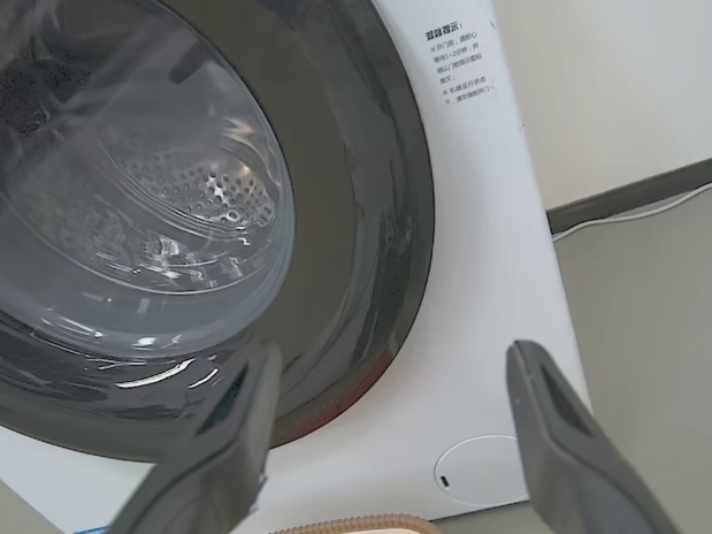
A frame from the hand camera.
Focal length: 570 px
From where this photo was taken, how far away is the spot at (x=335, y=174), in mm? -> 341
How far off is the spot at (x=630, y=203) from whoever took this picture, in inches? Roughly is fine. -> 36
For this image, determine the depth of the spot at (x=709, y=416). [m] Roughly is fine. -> 0.58
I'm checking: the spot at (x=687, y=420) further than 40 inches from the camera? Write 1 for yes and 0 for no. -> 0
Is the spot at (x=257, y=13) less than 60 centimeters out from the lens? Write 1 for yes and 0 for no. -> 1
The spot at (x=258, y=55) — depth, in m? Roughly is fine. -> 0.31
